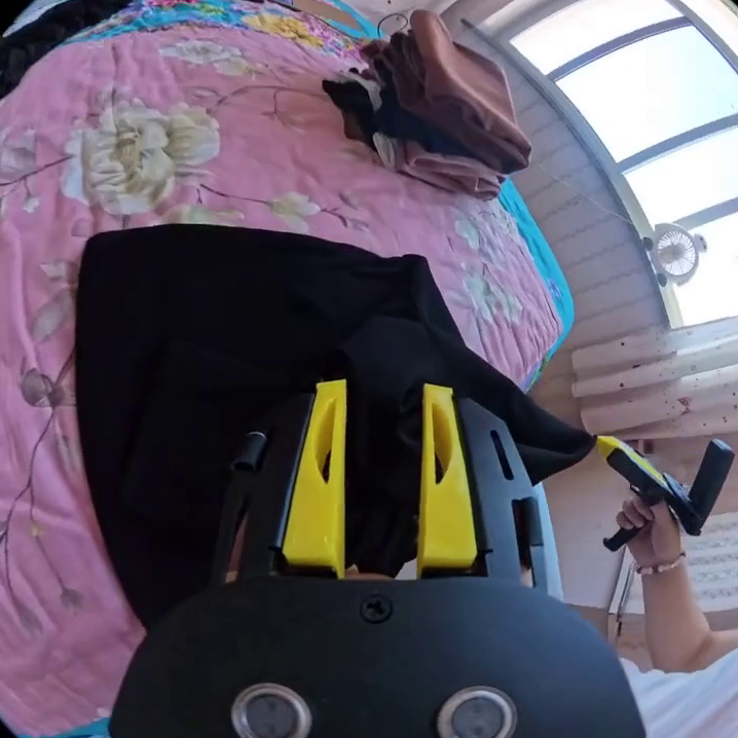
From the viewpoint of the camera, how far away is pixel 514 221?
2.264 feet

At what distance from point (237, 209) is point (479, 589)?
0.997 feet

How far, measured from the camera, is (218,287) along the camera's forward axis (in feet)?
0.637

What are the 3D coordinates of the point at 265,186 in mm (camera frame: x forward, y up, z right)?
(255, 187, -108)

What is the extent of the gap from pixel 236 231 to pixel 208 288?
57 mm

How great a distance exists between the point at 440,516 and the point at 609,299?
1595mm

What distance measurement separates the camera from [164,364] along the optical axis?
16.6 cm

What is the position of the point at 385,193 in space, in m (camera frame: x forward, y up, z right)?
(0.365, 0.246, 0.021)

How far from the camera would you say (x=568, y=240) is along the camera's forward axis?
44.52 inches

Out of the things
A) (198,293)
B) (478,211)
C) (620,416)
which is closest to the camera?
(198,293)

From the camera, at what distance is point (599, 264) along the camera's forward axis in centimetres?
107.6

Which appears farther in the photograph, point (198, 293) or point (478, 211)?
point (478, 211)

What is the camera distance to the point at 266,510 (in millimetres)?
69

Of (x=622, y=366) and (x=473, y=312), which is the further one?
(x=622, y=366)

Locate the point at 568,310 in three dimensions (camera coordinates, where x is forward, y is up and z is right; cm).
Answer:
(75.5, 18.6, 61.3)

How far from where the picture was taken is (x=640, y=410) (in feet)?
3.214

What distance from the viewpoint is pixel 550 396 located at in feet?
4.856

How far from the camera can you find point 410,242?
36.3cm

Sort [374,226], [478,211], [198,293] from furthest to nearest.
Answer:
[478,211], [374,226], [198,293]

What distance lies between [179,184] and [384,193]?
264mm

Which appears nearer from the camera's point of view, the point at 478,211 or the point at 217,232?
the point at 217,232

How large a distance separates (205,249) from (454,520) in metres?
0.235

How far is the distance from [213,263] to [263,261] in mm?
41
